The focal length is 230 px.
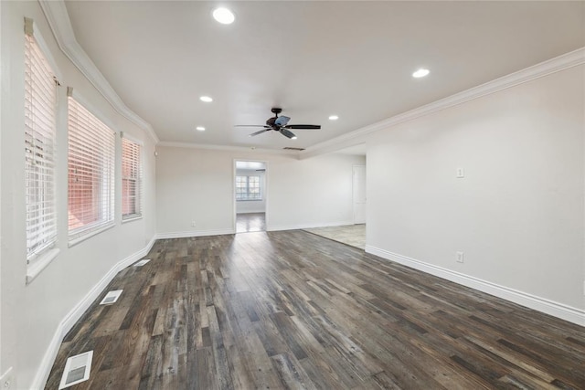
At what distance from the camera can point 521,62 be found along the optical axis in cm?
226

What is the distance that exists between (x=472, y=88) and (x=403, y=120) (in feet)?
3.47

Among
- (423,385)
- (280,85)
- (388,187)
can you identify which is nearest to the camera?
(423,385)

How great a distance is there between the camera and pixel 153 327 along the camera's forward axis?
81.7 inches

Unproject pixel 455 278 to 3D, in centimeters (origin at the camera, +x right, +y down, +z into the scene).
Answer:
(224, 114, 310)

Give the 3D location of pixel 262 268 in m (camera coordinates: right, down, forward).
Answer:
(-0.48, 1.19, 3.62)

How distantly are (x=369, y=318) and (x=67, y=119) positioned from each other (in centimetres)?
337

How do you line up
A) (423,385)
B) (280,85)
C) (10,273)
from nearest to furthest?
(10,273) < (423,385) < (280,85)

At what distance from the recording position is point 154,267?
145 inches

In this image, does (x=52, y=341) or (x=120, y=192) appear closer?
(x=52, y=341)

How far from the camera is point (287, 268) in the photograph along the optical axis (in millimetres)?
3668

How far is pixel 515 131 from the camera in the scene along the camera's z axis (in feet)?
8.35

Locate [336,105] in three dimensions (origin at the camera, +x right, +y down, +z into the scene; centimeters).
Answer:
(66, -133, 336)

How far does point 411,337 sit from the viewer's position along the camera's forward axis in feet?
6.38

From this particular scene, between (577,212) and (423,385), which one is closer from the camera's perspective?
(423,385)

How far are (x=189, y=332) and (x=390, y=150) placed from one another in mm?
3949

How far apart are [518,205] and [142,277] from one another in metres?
4.87

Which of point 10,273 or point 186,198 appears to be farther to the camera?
point 186,198

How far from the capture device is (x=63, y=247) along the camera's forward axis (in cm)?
194

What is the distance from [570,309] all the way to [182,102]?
197 inches

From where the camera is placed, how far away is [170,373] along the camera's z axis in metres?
1.55

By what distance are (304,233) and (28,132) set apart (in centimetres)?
579

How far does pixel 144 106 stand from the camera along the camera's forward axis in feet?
11.1
